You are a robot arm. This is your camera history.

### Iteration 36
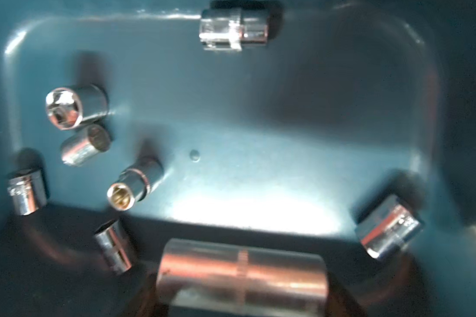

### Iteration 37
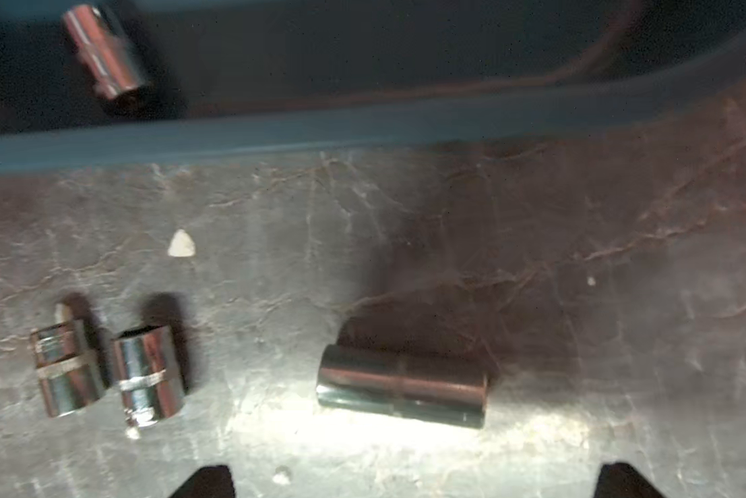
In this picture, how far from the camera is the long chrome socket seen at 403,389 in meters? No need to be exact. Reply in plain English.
The long chrome socket seen at 403,389 sits about 0.13 m away.
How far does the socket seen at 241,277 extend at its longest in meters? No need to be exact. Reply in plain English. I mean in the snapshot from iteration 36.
I'd put the socket seen at 241,277 at 0.05 m.
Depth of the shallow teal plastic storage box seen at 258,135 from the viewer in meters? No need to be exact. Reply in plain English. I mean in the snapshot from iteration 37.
Its depth is about 0.07 m.
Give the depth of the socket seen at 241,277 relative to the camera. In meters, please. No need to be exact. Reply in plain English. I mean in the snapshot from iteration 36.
Somewhere near 0.08 m.
